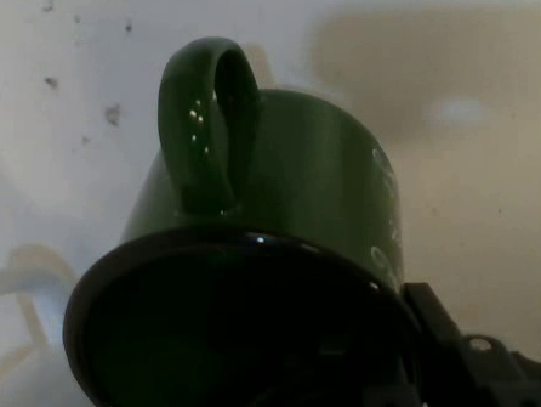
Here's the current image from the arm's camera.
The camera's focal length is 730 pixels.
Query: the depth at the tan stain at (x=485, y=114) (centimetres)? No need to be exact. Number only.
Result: 23
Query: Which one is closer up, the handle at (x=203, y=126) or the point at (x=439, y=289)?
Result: handle at (x=203, y=126)
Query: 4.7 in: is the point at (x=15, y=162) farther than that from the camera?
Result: yes
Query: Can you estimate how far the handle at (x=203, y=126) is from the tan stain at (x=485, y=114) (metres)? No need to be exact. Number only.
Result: 0.13
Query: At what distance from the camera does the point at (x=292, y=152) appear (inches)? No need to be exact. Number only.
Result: 7
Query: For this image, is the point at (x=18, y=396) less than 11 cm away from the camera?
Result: no
